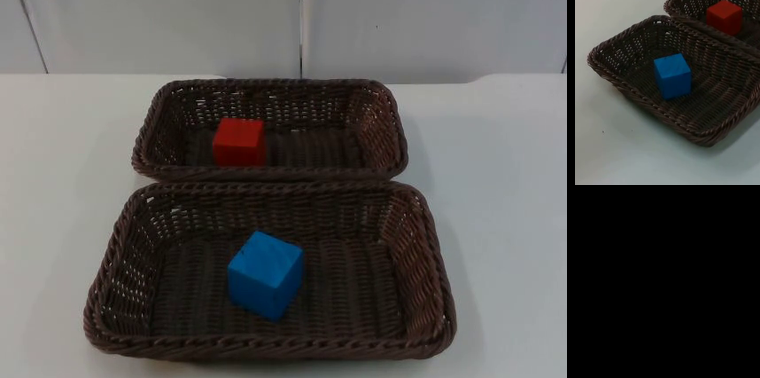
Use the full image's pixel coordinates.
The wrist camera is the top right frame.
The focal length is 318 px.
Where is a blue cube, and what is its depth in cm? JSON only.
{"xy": [672, 75], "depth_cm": 50.7}
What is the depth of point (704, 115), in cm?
51.4
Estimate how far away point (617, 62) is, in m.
0.60
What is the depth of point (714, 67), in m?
0.57
